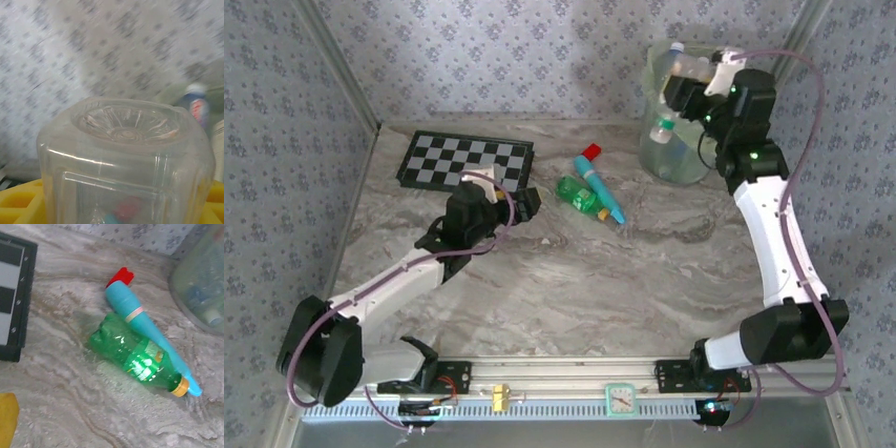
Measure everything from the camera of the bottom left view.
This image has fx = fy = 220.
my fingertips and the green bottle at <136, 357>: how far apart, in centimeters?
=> Around 20.7 centimeters to the green bottle at <136, 357>.
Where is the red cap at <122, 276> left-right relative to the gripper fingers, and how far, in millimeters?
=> Approximately 10 millimeters to the left.
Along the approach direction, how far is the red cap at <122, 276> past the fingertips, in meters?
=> That'd be 0.358 meters.
